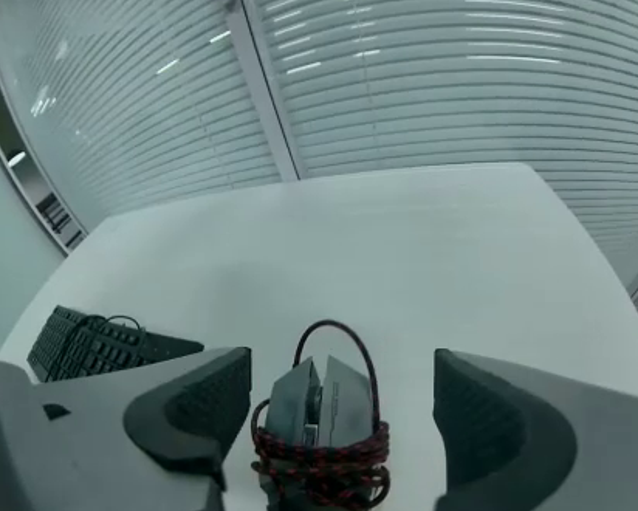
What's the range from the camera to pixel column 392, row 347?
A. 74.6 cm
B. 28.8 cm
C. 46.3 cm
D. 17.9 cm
D
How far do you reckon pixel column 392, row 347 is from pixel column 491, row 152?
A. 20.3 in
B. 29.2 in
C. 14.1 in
C
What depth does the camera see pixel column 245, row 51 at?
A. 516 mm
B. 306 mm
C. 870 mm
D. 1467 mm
B
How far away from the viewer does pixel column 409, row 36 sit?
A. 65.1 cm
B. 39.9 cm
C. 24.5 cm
C
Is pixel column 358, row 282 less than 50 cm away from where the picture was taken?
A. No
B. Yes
B
